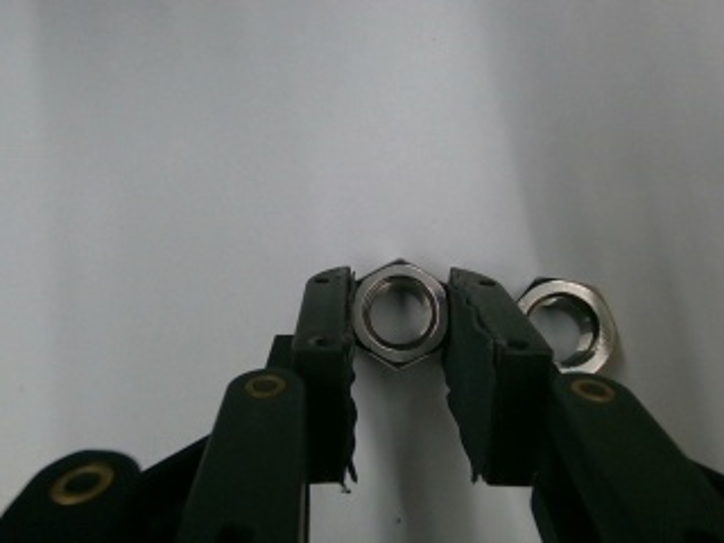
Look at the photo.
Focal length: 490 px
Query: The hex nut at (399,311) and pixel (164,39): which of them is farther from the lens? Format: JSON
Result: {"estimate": "pixel (164,39)"}
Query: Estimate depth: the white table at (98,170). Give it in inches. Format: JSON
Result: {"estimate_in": 5.2}
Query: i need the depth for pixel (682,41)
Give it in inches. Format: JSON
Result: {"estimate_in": 4.8}
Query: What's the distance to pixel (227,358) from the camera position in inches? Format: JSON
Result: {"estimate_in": 4.7}
